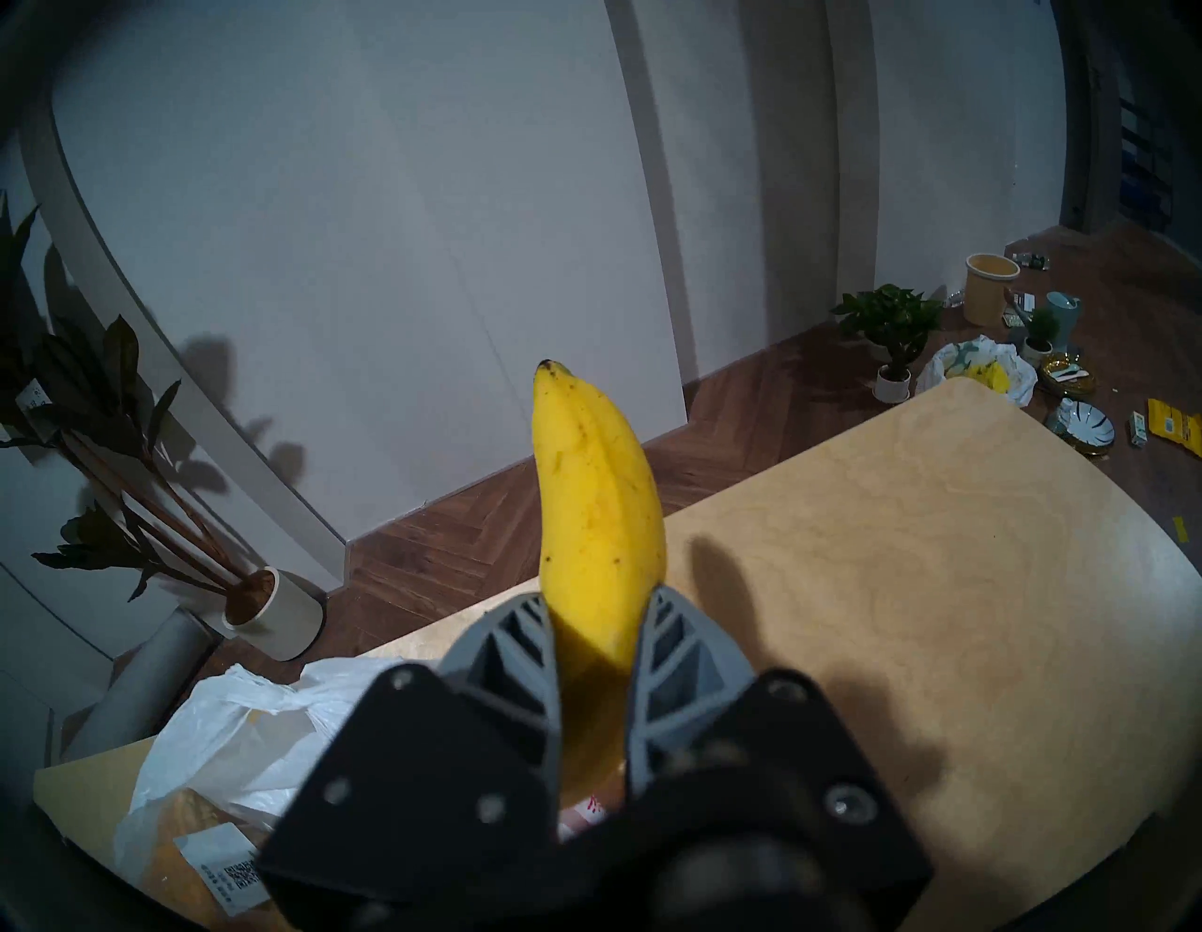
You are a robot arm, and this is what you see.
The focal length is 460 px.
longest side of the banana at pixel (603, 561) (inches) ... 3
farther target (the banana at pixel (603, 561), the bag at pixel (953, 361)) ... bag
